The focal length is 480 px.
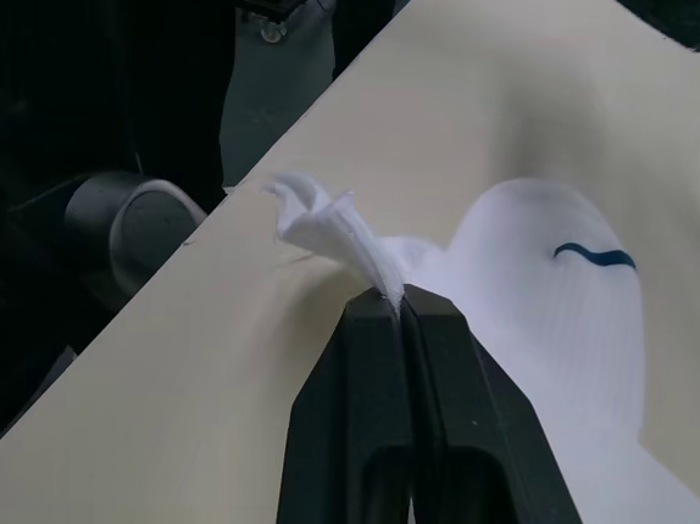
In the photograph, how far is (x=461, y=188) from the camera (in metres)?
0.209

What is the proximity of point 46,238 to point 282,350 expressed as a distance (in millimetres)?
217

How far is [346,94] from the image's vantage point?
0.244 m

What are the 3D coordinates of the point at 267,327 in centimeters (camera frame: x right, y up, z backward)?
(-2.6, -2.1, -15.2)

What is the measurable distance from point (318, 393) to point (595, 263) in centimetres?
15.2

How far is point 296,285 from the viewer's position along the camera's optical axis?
0.535 feet

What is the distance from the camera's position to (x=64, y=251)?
0.294 metres

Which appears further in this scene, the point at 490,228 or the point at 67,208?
the point at 67,208

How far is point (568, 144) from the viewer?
0.814ft

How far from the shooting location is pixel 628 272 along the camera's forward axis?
7.40 inches

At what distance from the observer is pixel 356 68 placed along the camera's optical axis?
26.3 centimetres

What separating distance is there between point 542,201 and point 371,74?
4.76 inches

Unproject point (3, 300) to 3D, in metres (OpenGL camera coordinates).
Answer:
(-0.176, -0.019, -0.241)

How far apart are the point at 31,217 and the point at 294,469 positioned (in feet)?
0.948

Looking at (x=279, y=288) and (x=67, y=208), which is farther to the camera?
(x=67, y=208)

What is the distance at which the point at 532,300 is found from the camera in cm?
16.3

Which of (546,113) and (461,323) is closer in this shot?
(461,323)

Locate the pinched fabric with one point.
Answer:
(328, 228)
